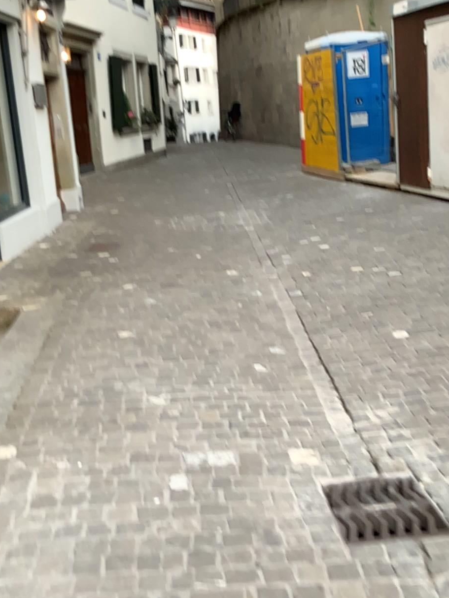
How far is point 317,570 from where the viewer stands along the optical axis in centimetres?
246

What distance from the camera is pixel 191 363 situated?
14.7 ft

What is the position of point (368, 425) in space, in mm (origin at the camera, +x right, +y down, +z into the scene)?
(666, 588, 3593)

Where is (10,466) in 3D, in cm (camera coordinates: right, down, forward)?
(-87, 69, 324)

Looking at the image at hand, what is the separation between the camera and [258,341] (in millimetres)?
4833

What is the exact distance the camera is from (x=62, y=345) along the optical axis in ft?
16.1

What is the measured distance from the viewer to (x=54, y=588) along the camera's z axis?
2388 millimetres

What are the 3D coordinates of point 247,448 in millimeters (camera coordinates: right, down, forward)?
(98, 647, 3391)

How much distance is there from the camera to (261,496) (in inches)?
117

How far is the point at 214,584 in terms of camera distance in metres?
2.39

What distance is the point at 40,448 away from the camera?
11.2 feet

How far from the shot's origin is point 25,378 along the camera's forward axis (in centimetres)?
434
